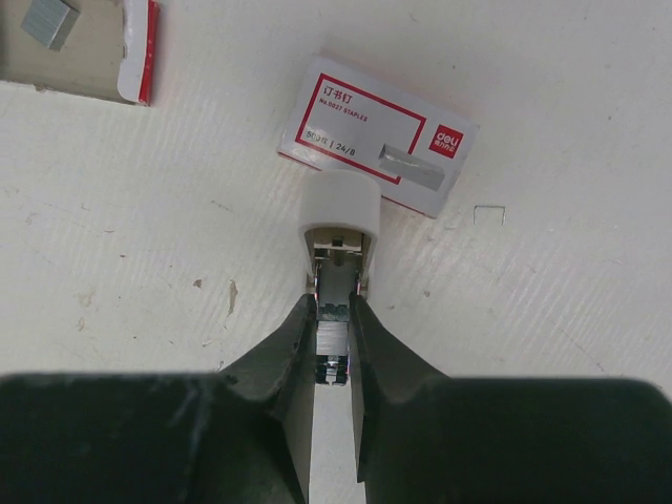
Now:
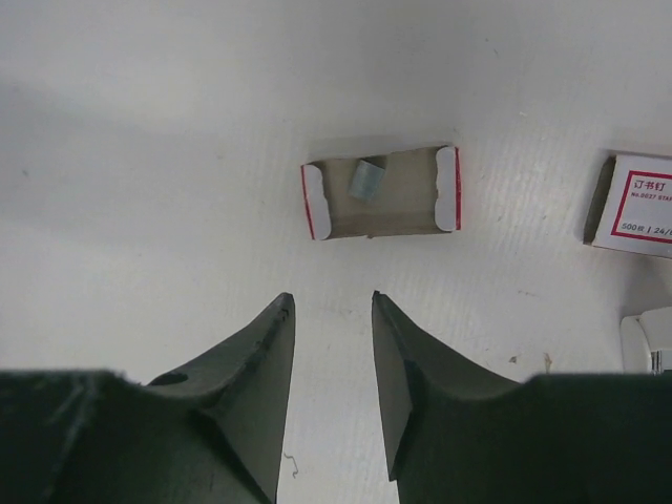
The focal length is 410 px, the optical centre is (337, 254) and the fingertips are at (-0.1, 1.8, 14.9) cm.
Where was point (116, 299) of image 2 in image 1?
out of view
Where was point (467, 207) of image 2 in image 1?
[166, 86]
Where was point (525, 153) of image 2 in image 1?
[236, 39]
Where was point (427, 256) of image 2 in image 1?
[115, 137]
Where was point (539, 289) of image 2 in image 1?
[232, 202]
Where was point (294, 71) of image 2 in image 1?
out of view
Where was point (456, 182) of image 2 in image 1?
[147, 41]
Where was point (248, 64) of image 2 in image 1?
out of view
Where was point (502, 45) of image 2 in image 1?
out of view
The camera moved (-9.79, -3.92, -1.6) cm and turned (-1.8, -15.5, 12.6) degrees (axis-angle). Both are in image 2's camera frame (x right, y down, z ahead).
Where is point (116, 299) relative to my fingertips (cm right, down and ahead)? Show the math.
Same point in image 1: out of view, so can't triangulate
Depth by eye ≈ 26.1 cm
Right of the camera ≈ -14.3 cm
Down from the camera ≈ 2.9 cm
Offset = (right, down, depth) - fingertips = (-14.3, 2.9, 26.1) - (-0.1, 1.8, 14.9) = (-14.2, 1.1, 11.2) cm
Between the fingers? no
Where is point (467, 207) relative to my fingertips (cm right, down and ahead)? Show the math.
Same point in image 1: (166, 86)
Lens distortion: small
Without the rotation = (166, 86) rotated by (1.8, 15.5, -12.6) degrees = (253, 112)
Disparity in x = 253 - 467 = -214 px
Pixels from centre = 253 - 337 = -84 px
Depth = (focal length * move right - pixels from centre * move ahead) / disparity = (410 * (-9.79) - (-84) * (-1.6)) / (-214) = (-4013.9 - 134.4) / (-214) = -4148.3 / (-214) = 19.4 cm
Right of the camera = (x - centre x) * depth / focal length = (467 - 337) * 19.4 / 410 = 6.2 cm
Down from the camera = (y - centre y) * depth / focal length = (207 - 254) * 19.4 / 410 = -2.2 cm
Offset = (right, down, depth) - fingertips = (6.2, -2.2, 19.4) - (-0.1, 1.8, 14.9) = (6.3, -4.0, 4.5) cm
Between the fingers? no
